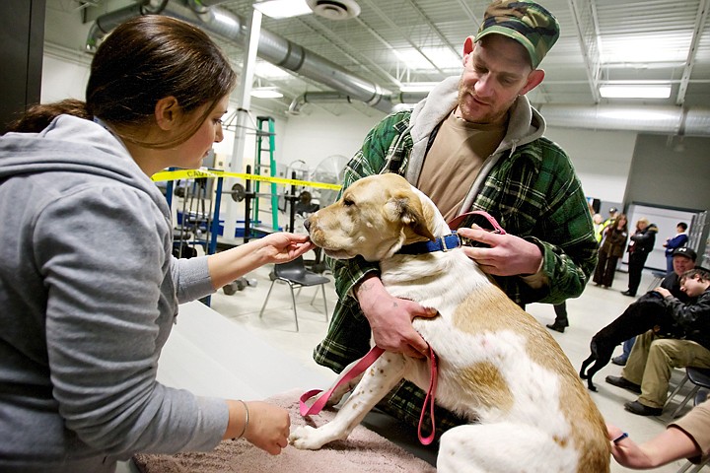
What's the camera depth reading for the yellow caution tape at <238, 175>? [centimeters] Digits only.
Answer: 306.4
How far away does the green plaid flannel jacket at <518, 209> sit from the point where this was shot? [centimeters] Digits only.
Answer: 118.1
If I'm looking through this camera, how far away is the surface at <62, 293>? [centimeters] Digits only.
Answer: 61.8
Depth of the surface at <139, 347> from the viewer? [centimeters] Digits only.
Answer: 67.1
